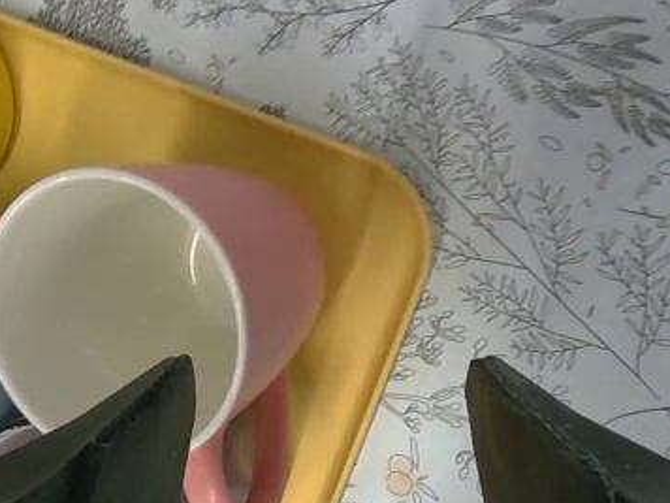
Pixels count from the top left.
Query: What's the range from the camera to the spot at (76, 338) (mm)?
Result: 231 mm
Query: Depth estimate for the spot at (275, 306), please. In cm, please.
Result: 20.5 cm
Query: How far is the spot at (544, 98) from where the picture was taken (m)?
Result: 0.254 m
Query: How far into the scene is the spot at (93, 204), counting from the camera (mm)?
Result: 219 mm
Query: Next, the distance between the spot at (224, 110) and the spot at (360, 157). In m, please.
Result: 0.059 m
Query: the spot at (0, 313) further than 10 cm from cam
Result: yes
